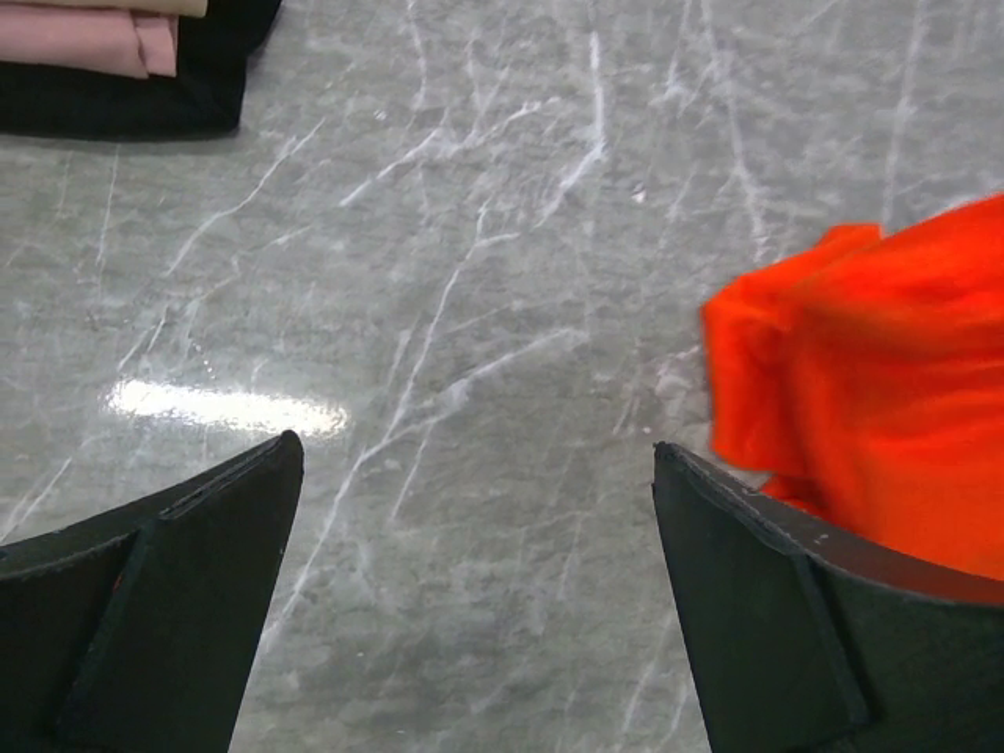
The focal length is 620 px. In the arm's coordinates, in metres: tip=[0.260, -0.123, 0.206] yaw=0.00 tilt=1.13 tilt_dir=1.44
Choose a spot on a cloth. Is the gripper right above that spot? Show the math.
Cloth: pixel (105, 40)
Where the gripper would land: (392, 491)
Offset right in the picture ≈ -0.153 m
Offset up in the picture ≈ 0.204 m
Picture right, in the arm's axes = (cos(yaw), sin(yaw)) = (cos(0.00), sin(0.00)) = (1.000, 0.000)
Picture up, in the arm's axes = (-sin(yaw), cos(yaw)) = (0.000, 1.000)
Move = offset right × picture right + offset up × picture up = -0.153 × (1.000, 0.000) + 0.204 × (0.000, 1.000) = (-0.153, 0.204) m
Target = tip + move = (0.260, -0.123) + (-0.153, 0.204) = (0.107, 0.081) m
Length of the move = √((-0.153)² + 0.204²) = 0.255 m
Lined up (within 0.02 m)? 0.255 ≥ 0.02, so no
